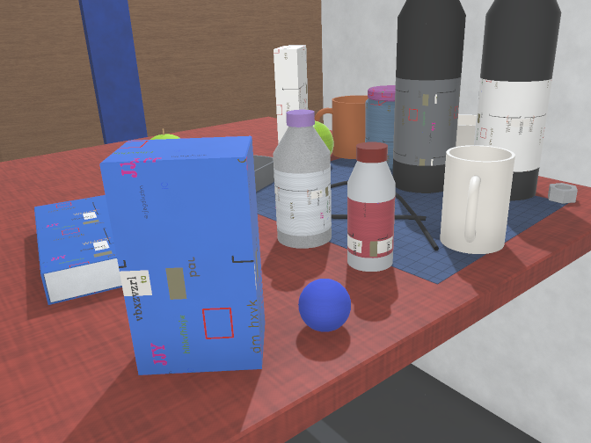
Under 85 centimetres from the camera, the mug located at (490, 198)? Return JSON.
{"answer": true}

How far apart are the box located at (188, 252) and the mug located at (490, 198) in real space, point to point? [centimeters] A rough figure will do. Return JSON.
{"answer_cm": 32}

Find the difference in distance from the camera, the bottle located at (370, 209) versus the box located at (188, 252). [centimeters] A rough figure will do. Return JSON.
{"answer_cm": 15}

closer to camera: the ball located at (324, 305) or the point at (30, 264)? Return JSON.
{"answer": "ball located at (324, 305)"}

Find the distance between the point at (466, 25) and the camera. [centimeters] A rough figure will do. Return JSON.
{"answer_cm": 103}

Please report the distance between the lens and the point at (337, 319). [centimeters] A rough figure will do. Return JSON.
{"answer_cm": 40}

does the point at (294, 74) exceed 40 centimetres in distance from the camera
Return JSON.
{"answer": true}

